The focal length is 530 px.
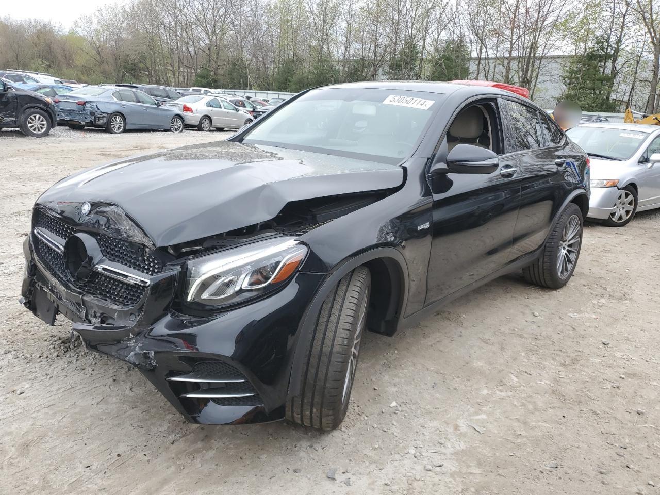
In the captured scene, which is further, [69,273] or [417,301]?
[417,301]

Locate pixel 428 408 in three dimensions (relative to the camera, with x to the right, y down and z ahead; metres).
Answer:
(0.55, 0.90, 2.96)

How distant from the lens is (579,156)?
5055 millimetres

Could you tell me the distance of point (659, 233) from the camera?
8.06m

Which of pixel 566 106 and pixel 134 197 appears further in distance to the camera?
pixel 566 106

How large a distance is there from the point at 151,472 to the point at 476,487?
1440 mm

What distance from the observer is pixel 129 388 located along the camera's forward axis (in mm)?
2883

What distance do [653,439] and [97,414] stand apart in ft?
9.52

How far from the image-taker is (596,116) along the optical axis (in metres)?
26.6

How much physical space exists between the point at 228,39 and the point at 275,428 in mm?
63837

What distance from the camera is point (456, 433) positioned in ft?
9.05

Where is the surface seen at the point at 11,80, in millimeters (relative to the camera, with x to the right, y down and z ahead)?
(-15506, -8148, 25750)

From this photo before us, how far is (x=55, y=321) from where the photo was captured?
8.82 ft

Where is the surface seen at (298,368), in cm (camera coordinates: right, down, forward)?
(-13, 52, 226)

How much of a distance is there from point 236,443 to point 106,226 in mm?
1187

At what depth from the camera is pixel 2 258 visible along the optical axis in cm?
478

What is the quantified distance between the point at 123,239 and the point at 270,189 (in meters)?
0.65

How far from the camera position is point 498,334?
13.2 feet

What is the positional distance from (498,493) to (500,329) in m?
1.91

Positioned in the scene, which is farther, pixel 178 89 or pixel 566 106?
pixel 178 89

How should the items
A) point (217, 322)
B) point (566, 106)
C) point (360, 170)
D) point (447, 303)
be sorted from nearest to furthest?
point (217, 322) < point (360, 170) < point (447, 303) < point (566, 106)

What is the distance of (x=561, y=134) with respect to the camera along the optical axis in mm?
5043

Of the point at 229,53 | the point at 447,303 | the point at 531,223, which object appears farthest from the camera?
the point at 229,53
